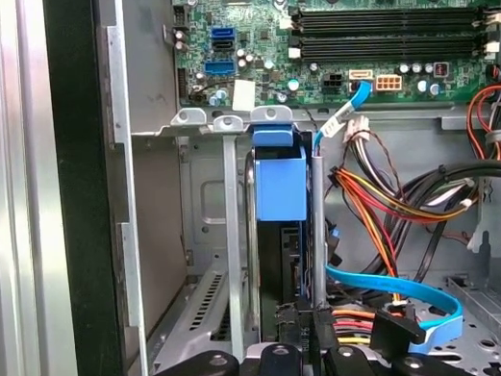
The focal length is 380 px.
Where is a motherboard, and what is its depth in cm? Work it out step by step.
Location: (282, 23)
Edges: (172, 27), (497, 27)
Apparent size = 497 - 172 = 325 px
Physical size ≈ 23.8 cm
Depth = focal length · physical size / apparent size = 380 · 23.8 / 325 = 27.8 cm
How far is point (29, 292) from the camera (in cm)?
33.8
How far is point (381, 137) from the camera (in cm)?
30.5
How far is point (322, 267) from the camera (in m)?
0.17
